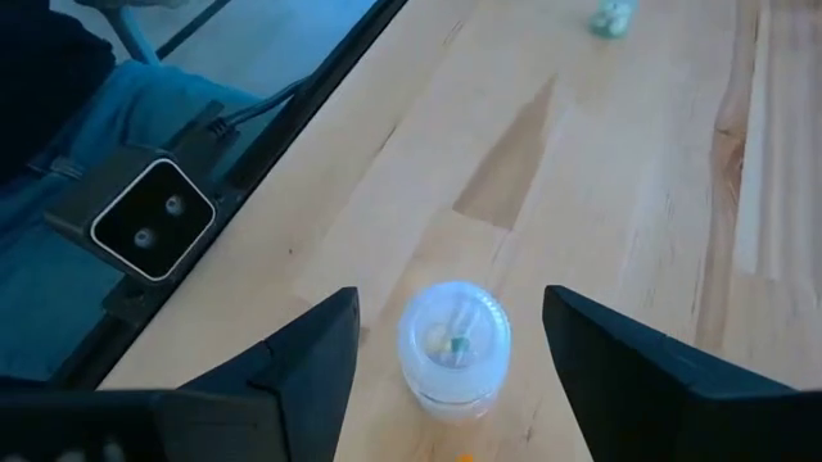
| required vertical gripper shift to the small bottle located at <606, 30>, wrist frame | Up: 3 inches |
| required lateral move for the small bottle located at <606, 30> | Right |
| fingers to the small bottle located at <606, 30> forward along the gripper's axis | 8 inches |
